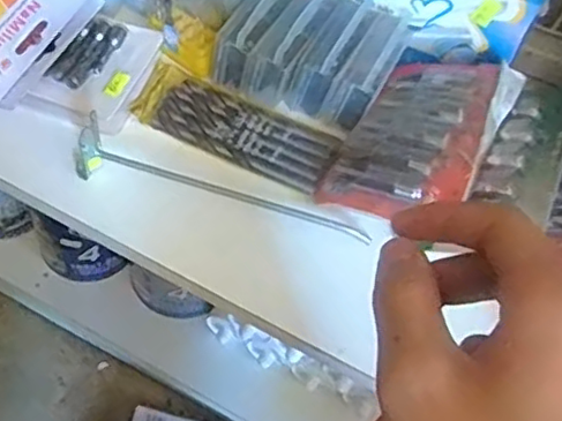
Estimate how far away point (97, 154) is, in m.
0.46
